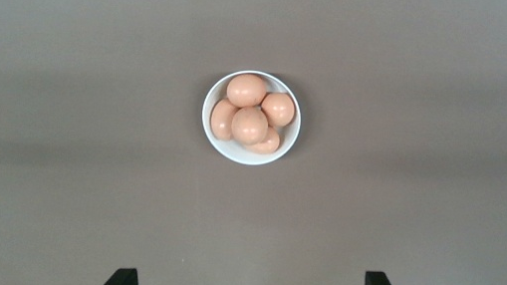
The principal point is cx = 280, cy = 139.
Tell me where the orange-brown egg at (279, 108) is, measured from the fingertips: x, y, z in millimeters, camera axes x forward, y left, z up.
301, -10, 97

